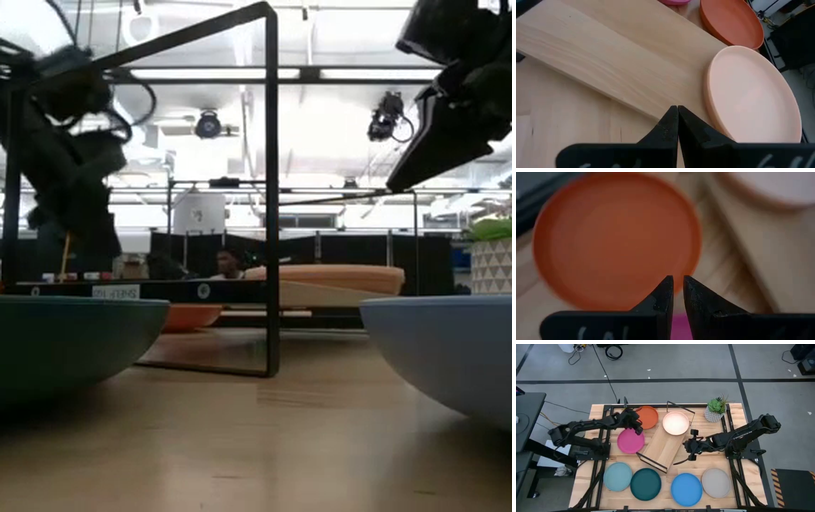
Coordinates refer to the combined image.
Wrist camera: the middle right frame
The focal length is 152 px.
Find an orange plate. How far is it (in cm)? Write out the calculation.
Location: (614, 237)
Edge pixels: (533, 241), (700, 241)
Size in pixels = 700 - 533 = 167 px
Real size ≈ 20.0 cm
Depth = focal length * real size / size in pixels = 152 * 20.0 / 167 = 18.2 cm
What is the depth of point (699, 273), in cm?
20.1
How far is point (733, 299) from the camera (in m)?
0.20
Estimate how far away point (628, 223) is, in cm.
20.3
